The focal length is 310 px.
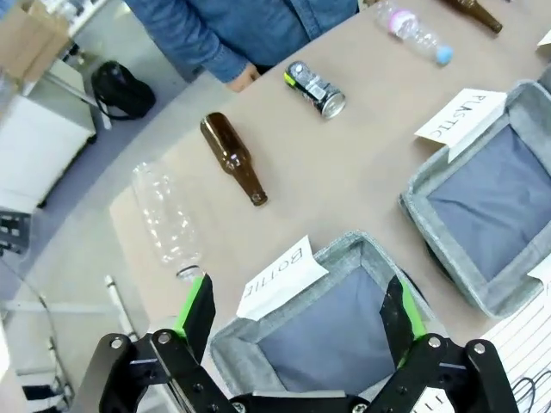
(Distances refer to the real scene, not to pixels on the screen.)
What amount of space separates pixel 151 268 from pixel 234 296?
0.193 m

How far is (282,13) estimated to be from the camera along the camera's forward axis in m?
0.524

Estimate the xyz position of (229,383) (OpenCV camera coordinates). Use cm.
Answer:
(-6.7, 25.0, 40.2)

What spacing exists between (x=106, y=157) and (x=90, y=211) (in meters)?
0.397

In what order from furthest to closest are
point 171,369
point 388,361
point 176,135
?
point 176,135 > point 388,361 > point 171,369

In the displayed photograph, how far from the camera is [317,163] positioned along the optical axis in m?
0.507

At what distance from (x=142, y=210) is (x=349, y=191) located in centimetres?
37.4

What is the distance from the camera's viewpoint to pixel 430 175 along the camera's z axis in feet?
1.307

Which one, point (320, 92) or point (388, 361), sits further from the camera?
point (320, 92)

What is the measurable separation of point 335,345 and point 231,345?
0.160 m

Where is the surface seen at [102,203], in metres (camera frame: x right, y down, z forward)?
(-1.179, -0.051, 1.909)

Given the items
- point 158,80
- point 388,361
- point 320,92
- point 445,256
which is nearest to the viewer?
point 445,256

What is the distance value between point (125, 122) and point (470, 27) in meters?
2.147

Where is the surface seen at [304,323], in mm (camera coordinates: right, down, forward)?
(43, 172, 457)

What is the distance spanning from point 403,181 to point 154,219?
0.436 metres

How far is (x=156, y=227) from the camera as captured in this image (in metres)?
0.549

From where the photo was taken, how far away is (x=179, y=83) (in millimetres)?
1890

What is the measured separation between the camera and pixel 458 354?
86 mm

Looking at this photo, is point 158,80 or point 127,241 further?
point 158,80

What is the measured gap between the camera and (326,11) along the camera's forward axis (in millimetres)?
546

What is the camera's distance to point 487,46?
43.5cm

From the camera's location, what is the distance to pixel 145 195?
1.808 feet

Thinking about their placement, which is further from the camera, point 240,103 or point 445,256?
point 240,103
